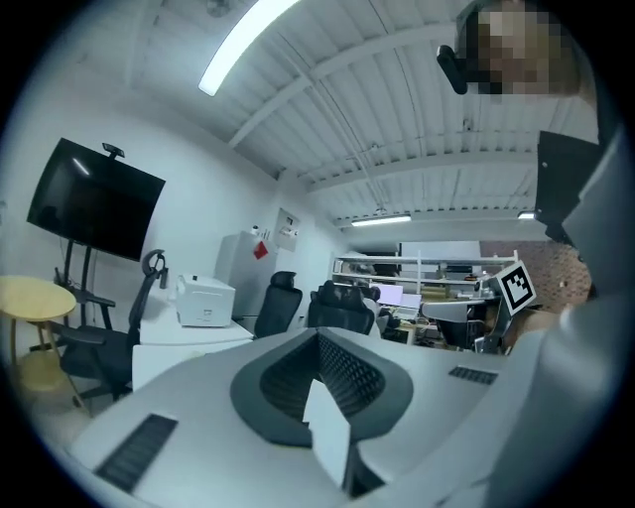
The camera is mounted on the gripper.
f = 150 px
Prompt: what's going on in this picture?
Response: it's a fisheye view of a white-walled workspace with office chairs, a screen on a stand, shelves and a ribbed ceiling with strip lights.

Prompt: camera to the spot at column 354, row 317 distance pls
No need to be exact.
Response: 141 centimeters

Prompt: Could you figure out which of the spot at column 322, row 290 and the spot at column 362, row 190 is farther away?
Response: The spot at column 362, row 190

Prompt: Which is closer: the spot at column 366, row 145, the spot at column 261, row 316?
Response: The spot at column 261, row 316

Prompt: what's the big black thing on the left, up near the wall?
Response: a flat screen on a stand

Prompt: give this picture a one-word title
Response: office

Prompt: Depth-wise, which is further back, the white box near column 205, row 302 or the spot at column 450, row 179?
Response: The spot at column 450, row 179

